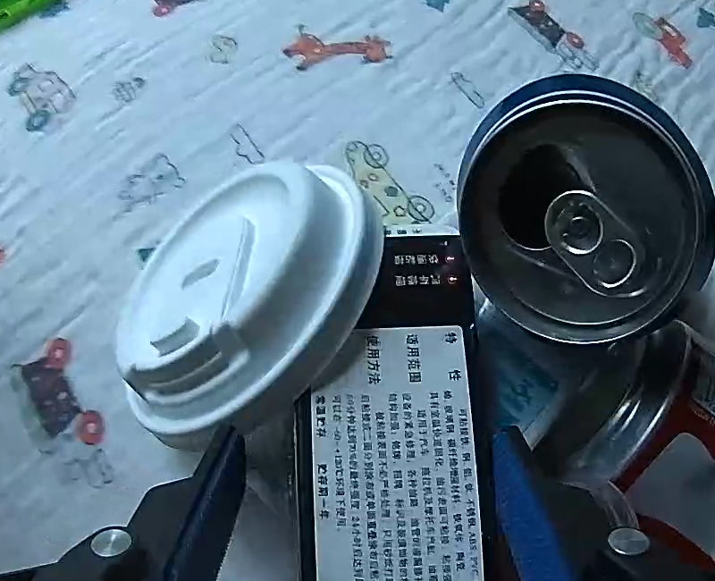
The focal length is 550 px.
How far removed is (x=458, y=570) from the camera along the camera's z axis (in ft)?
0.346

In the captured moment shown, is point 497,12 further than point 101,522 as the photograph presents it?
Yes

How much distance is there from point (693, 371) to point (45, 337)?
0.213m

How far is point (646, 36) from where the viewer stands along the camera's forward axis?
26.4 cm

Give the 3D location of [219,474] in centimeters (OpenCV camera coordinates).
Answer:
(-2.6, 3.5, 9.9)

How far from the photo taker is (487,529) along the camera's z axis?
0.360ft

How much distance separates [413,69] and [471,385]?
16.8 cm

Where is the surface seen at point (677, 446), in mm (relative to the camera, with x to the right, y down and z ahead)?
(82, 40, 119)

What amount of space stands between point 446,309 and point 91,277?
0.138 meters

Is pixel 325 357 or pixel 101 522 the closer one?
pixel 325 357

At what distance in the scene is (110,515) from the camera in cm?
16.2

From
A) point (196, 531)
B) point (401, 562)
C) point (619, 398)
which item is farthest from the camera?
point (619, 398)

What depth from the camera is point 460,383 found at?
0.124 meters

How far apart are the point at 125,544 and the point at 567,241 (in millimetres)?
103

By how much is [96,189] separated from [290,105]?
0.089 meters

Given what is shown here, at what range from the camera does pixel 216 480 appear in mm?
97

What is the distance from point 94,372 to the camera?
18.0 centimetres

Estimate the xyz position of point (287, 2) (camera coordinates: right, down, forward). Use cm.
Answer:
(-3.6, -14.6, 25.1)

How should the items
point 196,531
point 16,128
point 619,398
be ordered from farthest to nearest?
point 16,128 > point 619,398 > point 196,531

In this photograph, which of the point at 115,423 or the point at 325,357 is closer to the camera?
the point at 325,357

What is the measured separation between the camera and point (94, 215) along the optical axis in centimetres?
20.2

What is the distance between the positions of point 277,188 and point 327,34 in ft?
0.453

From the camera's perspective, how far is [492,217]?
12.0 cm
